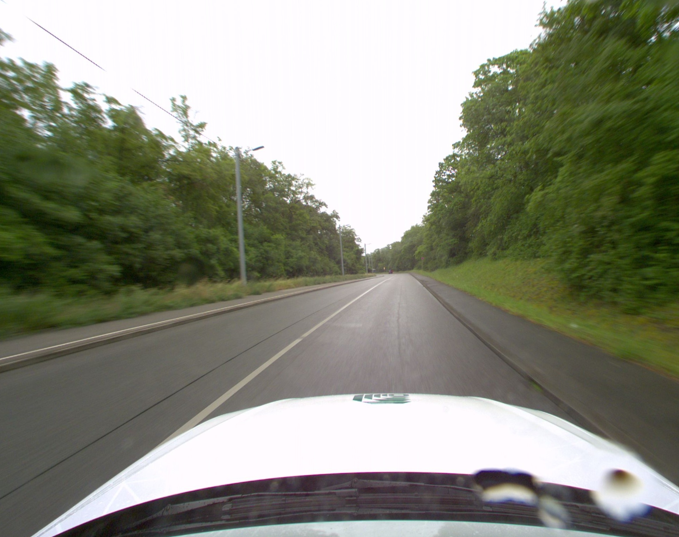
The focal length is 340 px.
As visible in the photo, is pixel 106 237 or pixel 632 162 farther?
pixel 106 237

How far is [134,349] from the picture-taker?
7014 mm

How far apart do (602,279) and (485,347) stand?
4810 mm

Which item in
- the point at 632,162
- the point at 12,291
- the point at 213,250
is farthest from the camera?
the point at 213,250

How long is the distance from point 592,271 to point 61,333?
44.2 feet

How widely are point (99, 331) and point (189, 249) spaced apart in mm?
12855

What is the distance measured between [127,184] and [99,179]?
59.5 inches

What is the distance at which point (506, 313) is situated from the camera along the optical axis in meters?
8.52

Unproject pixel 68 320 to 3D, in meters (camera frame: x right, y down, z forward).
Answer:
(-6.88, 1.32, 9.65)

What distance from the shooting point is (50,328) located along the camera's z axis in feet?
30.8

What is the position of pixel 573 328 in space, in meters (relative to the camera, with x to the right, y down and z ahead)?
(4.45, 1.13, 6.07)

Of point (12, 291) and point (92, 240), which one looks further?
point (92, 240)

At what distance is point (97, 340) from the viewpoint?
756cm

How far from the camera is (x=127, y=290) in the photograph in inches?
564

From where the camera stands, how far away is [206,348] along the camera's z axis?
680cm

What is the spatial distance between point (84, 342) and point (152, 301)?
5.43 meters

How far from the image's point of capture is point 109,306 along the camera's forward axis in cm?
1117

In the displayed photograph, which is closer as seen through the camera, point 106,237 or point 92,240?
point 92,240

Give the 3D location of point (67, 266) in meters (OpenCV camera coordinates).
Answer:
(-8.87, -0.07, 12.37)

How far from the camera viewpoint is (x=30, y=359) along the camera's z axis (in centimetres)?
624

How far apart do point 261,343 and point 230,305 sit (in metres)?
7.91

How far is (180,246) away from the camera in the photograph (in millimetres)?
20295

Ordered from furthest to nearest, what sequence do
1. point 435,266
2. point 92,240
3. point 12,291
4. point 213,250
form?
point 435,266, point 213,250, point 92,240, point 12,291
